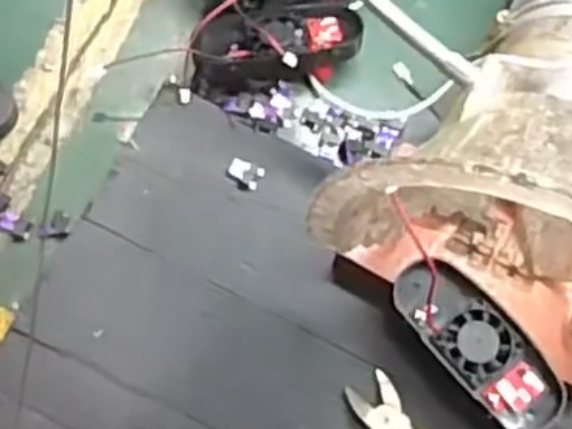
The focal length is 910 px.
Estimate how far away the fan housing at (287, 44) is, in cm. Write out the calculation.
Edges: (190, 59), (363, 31)
True span ≈ 12.0 cm
Apparent span = √((363 - 190)² + (59 - 31)²) = 175 px
Depth = focal length · true span / apparent span = 910 · 12.0 / 175 = 62.4 cm
